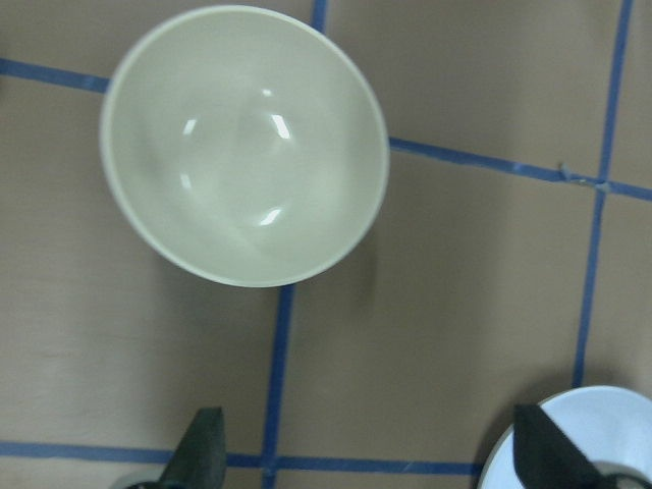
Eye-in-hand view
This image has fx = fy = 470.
> Could you estimate how far pixel x=280, y=410 is from the camera? (Unit: cm) Round it. Leave out the unit.
34
> Can you tell me whether pixel x=471, y=444 or pixel x=178, y=102 is closer to the camera?
pixel x=178, y=102
> Report the depth value at pixel x=195, y=107. (Unit: cm) Round it. Leave out the unit.
30
